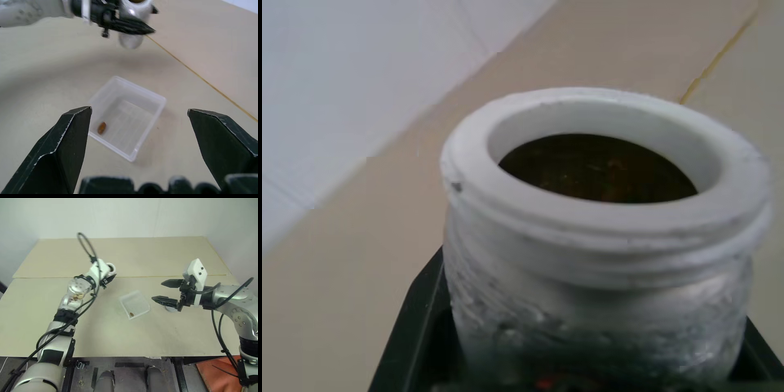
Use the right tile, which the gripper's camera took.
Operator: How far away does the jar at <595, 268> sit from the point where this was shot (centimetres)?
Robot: Looks like 5.5 centimetres.
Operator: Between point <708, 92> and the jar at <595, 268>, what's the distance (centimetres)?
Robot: Close to 28.7 centimetres.
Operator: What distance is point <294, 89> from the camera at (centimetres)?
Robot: It's roughly 41.6 centimetres from the lens.
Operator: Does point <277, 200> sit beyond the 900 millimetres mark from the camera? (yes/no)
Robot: no
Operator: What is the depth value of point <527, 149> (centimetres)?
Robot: It's about 6.6 centimetres away.
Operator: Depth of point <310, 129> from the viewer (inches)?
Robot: It's 17.3 inches away.
